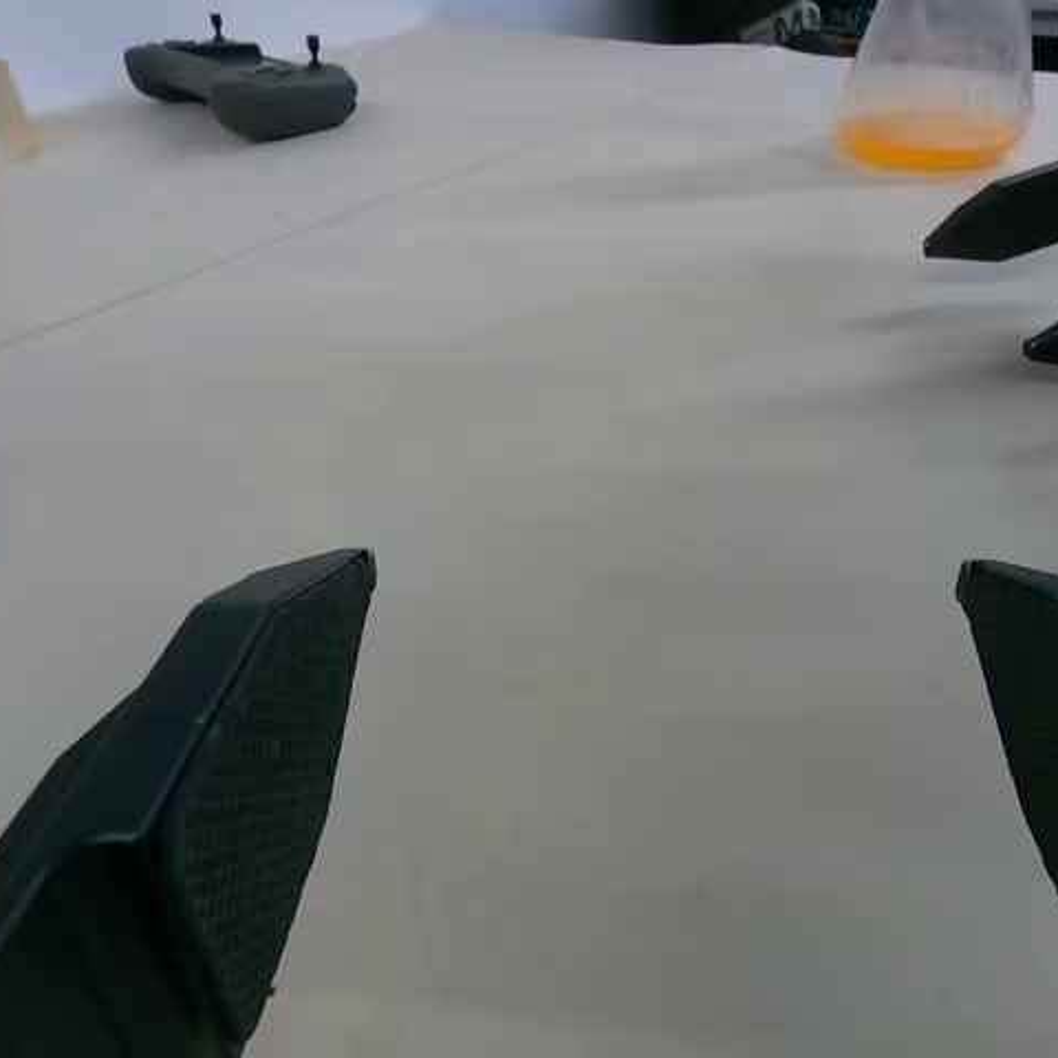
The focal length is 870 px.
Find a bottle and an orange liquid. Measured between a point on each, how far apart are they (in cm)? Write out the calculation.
Bottle: at (940, 89), depth ≈ 43.3 cm
Orange liquid: at (889, 137), depth ≈ 45.6 cm
Gap across the image ≈ 2.3 cm
Depth gap = 45.6 - 43.3 = 2.3 cm
Straight-line distance = sqrt(gap across the image^2 + depth gap^2) = sqrt(2.3^2 + 2.3^2) = 3.3 cm
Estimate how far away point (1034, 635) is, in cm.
8.7
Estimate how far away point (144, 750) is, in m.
0.060
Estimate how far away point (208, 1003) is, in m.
0.063
